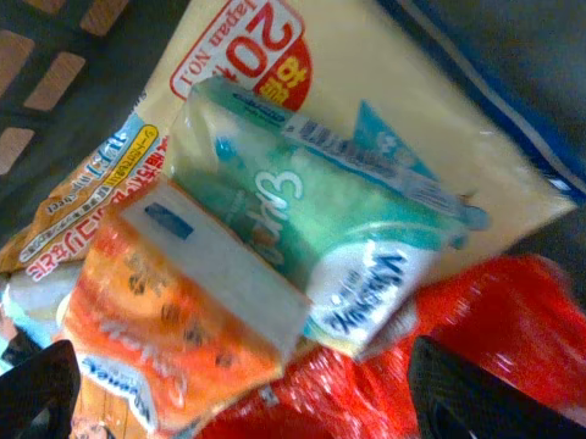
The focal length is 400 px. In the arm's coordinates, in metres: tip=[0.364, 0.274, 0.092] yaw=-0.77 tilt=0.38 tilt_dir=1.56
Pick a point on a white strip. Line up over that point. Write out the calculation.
White strip: at (219, 271)
Spot straight below the gripper: (242, 360)
Error right in the picture ≈ -0.006 m
Error up in the picture ≈ 0.022 m
Picture right, in the arm's axes = (cos(yaw), sin(yaw)) = (cos(-0.77), sin(-0.77)) = (0.718, -0.696)
Picture up, in the arm's axes = (-sin(yaw), cos(yaw)) = (0.696, 0.718)
Move = error right × picture right + error up × picture up = -0.006 × (0.718, -0.696) + 0.022 × (0.696, 0.718) = (0.011, 0.020) m
Goal = tip + move = (0.364, 0.274) + (0.011, 0.020) = (0.375, 0.294) m
Distance to move = √(0.011² + 0.020²) = 0.023 m
Lined up before moving (within 0.02 m)? 0.023 ≥ 0.02, so no
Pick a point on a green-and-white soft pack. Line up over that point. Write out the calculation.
Green-and-white soft pack: at (344, 220)
Spot straight below the gripper: (242, 360)
Error right in the picture ≈ 0.022 m
Error up in the picture ≈ 0.034 m
Picture right, in the arm's axes = (cos(yaw), sin(yaw)) = (cos(-0.77), sin(-0.77)) = (0.718, -0.696)
Picture up, in the arm's axes = (-sin(yaw), cos(yaw)) = (0.696, 0.718)
Move = error right × picture right + error up × picture up = 0.022 × (0.718, -0.696) + 0.034 × (0.696, 0.718) = (0.039, 0.009) m
Goal = tip + move = (0.364, 0.274) + (0.039, 0.009) = (0.403, 0.283) m
Distance to move = √(0.039² + 0.009²) = 0.040 m
Lined up before moving (within 0.02 m)? 0.040 ≥ 0.02, so no
